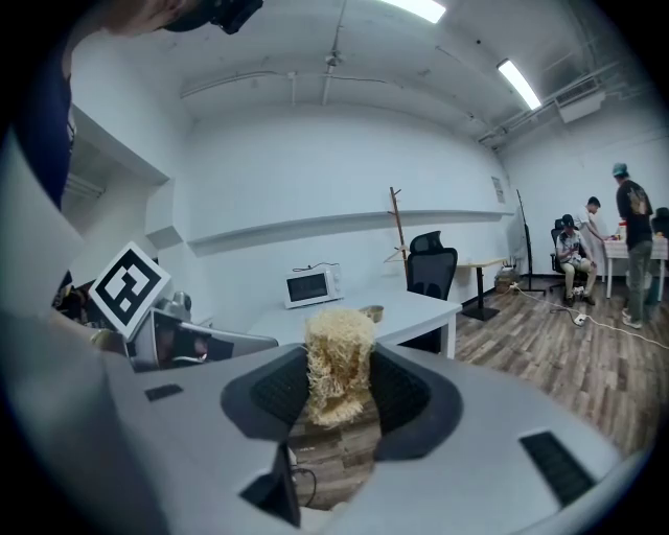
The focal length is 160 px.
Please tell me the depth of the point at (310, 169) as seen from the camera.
about 1.45 m
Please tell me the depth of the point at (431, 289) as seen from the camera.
about 1.10 m
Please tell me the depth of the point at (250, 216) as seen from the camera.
about 1.33 m
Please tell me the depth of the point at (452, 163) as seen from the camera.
about 1.84 m
